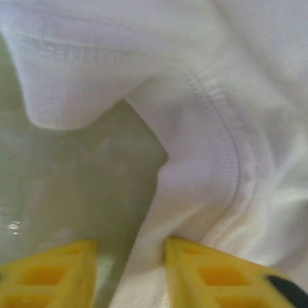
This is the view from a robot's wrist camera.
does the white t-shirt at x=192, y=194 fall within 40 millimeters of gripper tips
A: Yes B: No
A
